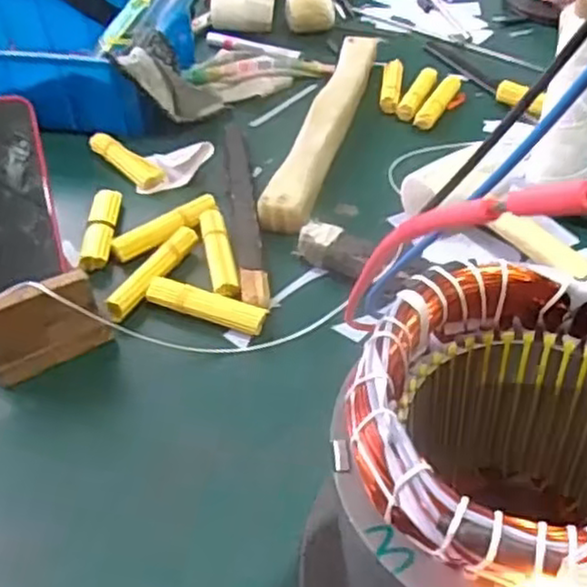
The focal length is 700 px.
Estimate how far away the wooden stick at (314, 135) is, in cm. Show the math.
Edge pixels: (375, 38), (272, 230)
Actual size parallel to the image plane: about 22.1 cm
Size in pixels = sqrt((375 - 272)^2 + (230 - 38)^2) = 218 px
Distance = focal length * actual size / size in pixels = 700 * 22.1 / 218 = 71.0 cm
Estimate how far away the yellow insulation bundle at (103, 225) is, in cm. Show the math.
Edge pixels: (110, 189), (90, 272)
Actual size parallel to the image plane: about 7.3 cm
Size in pixels = sqrt((110 - 90)^2 + (272 - 189)^2) = 85 px
Distance = focal length * actual size / size in pixels = 700 * 7.3 / 85 = 60.1 cm
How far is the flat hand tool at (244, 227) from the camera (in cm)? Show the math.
Edge pixels: (229, 124), (257, 306)
Actual size parallel to the image plane: about 16.2 cm
Size in pixels = sqrt((257 - 229)^2 + (306 - 124)^2) = 184 px
Distance = focal length * actual size / size in pixels = 700 * 16.2 / 184 = 61.6 cm
